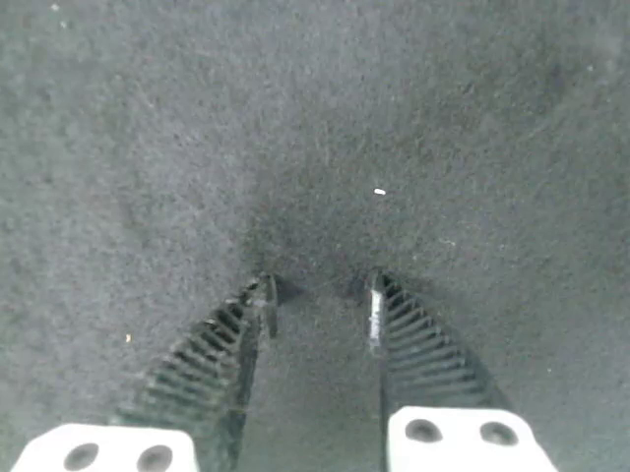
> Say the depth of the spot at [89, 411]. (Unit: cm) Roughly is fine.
13 centimetres
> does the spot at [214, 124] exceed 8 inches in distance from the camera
No
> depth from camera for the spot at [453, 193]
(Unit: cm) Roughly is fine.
11 centimetres
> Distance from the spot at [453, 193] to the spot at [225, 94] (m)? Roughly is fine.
0.06 metres
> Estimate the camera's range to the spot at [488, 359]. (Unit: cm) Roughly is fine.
13 centimetres
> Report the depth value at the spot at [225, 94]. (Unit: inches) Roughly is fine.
4 inches
